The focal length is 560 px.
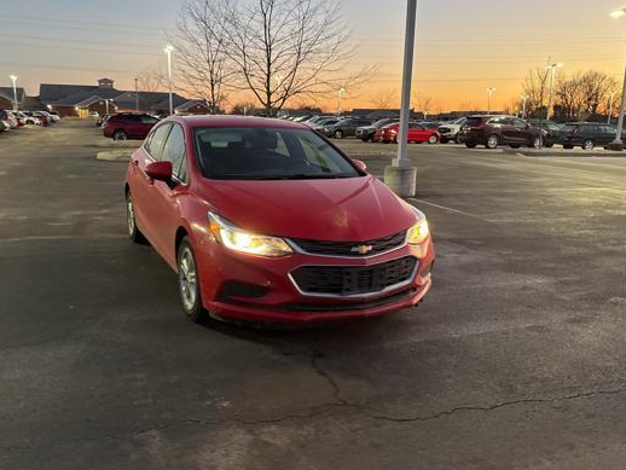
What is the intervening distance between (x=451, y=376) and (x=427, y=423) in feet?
2.18

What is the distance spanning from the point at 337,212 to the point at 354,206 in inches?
8.6

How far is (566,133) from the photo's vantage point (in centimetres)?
3826

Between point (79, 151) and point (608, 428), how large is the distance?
26.6 m

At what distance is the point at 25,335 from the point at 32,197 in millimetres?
8009

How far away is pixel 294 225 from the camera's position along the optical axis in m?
3.96

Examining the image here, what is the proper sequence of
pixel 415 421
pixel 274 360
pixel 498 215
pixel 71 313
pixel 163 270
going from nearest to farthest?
pixel 415 421, pixel 274 360, pixel 71 313, pixel 163 270, pixel 498 215

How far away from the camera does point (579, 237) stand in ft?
27.9

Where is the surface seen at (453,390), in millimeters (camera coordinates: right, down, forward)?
(899, 997, 3601)

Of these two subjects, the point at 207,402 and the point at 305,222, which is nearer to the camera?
the point at 207,402

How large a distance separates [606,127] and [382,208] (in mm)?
39144

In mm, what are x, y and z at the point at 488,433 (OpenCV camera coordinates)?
(977, 1102, 3139)

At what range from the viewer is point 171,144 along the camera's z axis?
575 centimetres

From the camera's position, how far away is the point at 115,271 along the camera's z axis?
599 centimetres

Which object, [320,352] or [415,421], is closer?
[415,421]

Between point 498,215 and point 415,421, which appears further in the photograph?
point 498,215

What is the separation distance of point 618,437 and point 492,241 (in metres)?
5.16

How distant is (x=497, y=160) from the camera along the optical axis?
2479 cm

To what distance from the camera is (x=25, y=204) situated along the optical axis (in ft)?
33.7

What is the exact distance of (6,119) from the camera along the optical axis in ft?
177

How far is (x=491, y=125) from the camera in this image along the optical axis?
3367 centimetres

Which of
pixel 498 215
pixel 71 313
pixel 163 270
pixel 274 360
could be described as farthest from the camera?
pixel 498 215

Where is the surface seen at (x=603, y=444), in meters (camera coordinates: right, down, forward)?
(1.57, 1.13, 3.08)
